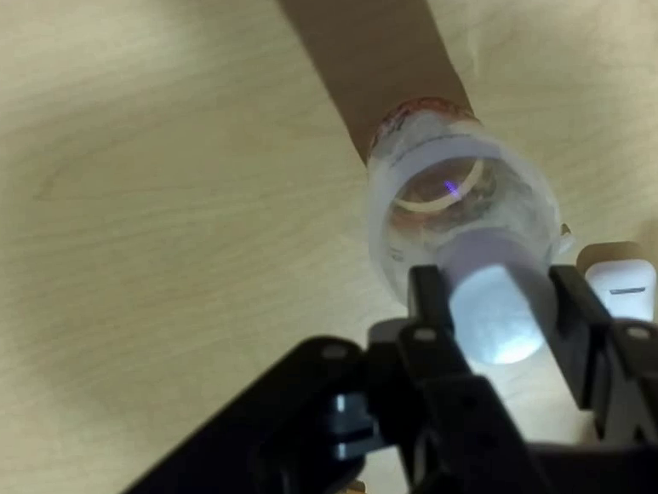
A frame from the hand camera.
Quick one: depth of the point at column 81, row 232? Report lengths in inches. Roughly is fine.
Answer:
14 in
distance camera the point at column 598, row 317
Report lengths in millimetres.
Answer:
132 mm
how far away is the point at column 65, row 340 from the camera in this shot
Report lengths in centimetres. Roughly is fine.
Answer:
37 cm
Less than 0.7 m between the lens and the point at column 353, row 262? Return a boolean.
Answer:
true
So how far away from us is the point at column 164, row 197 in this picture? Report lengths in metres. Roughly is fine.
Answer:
0.34 m
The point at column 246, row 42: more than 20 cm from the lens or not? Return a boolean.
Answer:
true
